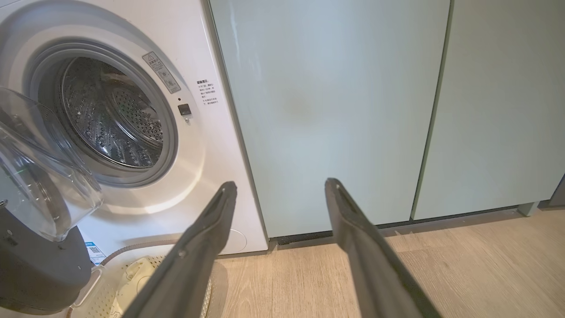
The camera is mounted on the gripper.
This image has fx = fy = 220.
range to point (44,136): 17.9 inches.
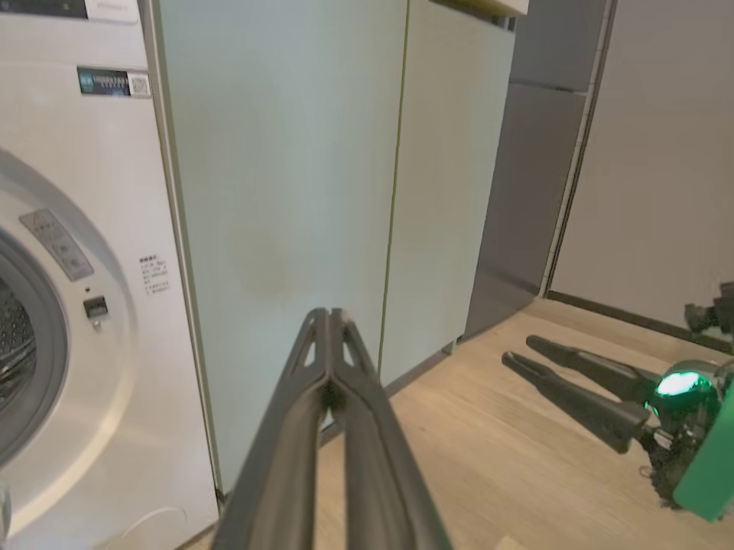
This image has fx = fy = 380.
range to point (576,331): 57.2 inches.
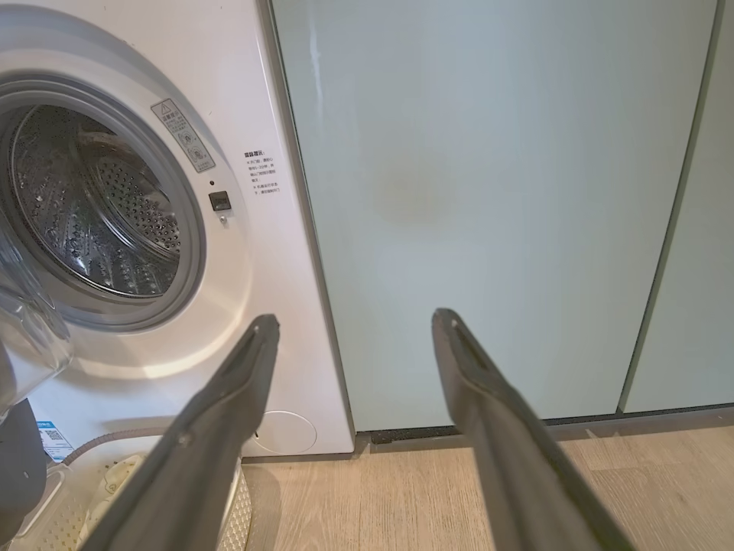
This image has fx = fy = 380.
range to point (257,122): 14.8 inches.
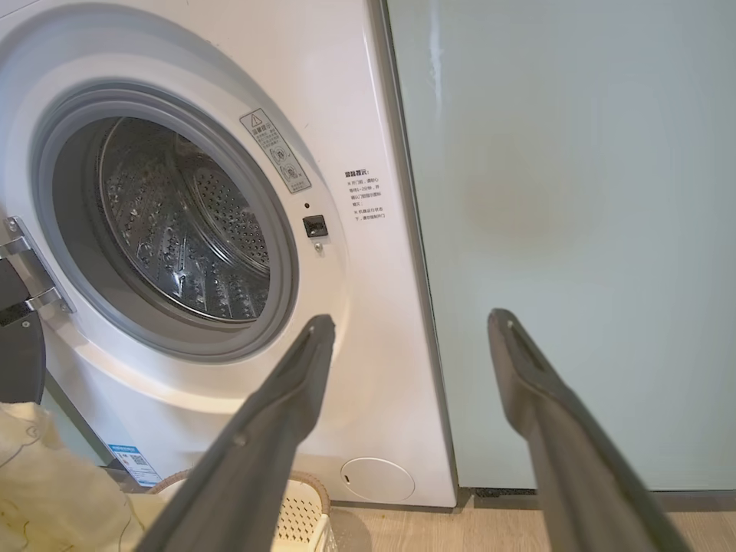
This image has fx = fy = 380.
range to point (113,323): 21.3 inches.
